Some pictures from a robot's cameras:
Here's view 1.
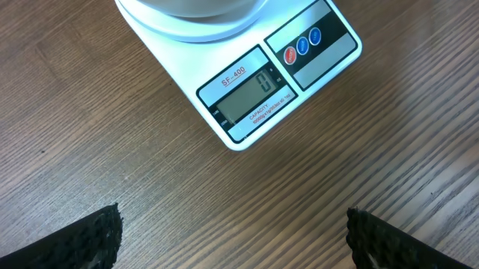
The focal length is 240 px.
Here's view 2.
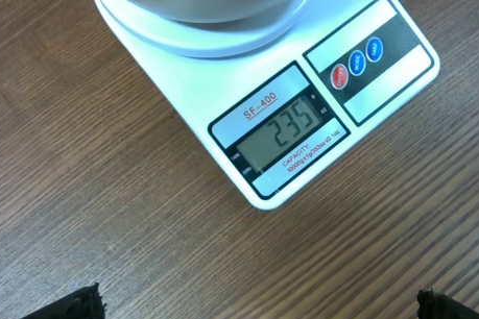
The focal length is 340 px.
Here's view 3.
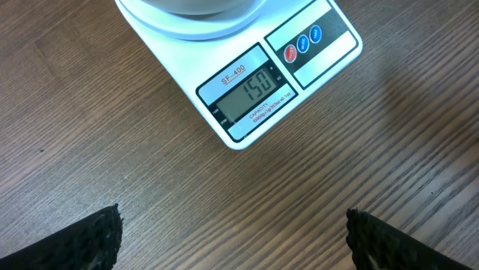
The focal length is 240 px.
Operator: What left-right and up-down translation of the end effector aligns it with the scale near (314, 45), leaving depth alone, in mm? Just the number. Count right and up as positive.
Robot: [63, 50]
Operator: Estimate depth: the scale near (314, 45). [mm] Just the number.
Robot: 207
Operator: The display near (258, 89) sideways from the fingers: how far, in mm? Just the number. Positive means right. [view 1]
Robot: 16
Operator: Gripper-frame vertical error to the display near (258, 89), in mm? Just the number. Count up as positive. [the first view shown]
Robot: 17
